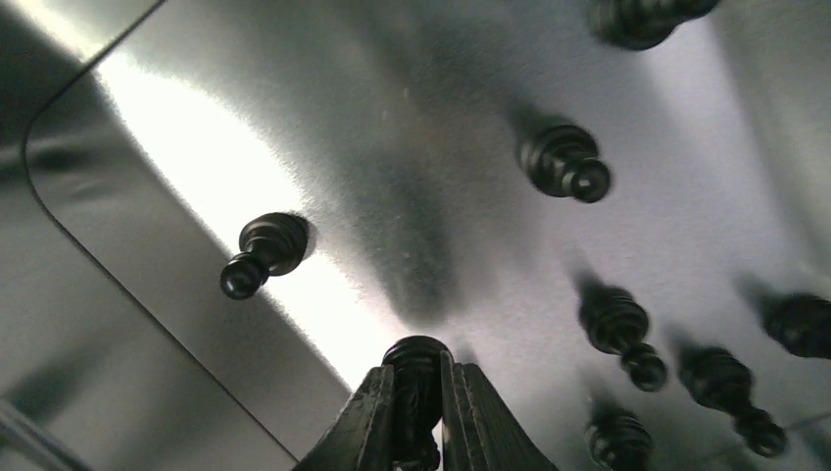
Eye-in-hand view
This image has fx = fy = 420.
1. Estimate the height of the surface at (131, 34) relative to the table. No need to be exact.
Approx. 0 inches.
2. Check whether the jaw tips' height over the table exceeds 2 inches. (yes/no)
No.
